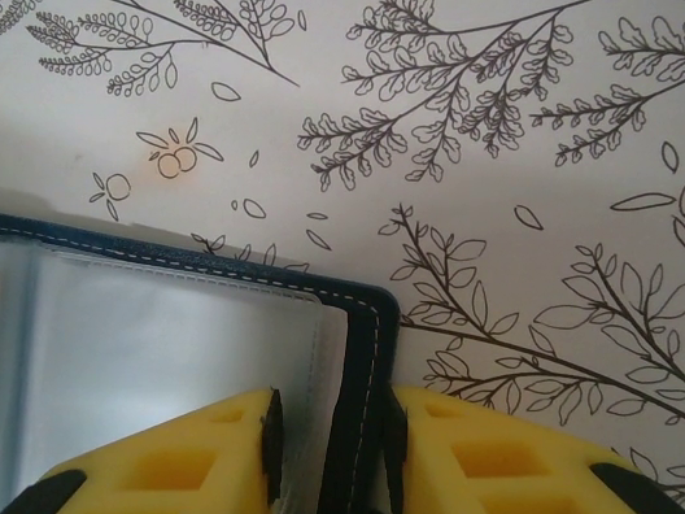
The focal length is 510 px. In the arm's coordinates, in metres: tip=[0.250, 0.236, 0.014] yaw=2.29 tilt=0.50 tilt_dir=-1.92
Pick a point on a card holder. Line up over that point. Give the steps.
Card holder: at (358, 335)
Where the gripper would land: (334, 410)
Gap right in the picture ≈ 0.005 m
Gap up in the picture ≈ 0.014 m
Picture right, in the arm's axes = (cos(yaw), sin(yaw)) = (cos(2.29), sin(2.29)) = (-0.659, 0.752)
Picture up, in the arm's axes = (-sin(yaw), cos(yaw)) = (-0.752, -0.659)
Move = gap right × picture right + gap up × picture up = 0.005 × (-0.659, 0.752) + 0.014 × (-0.752, -0.659) = (-0.014, -0.005) m
Target = tip + move = (0.250, 0.236) + (-0.014, -0.005) = (0.236, 0.231) m
Distance to move = √((-0.014)² + (-0.005)²) = 0.015 m
Lined up already (within 0.02 m)? 0.015 < 0.02, so yes
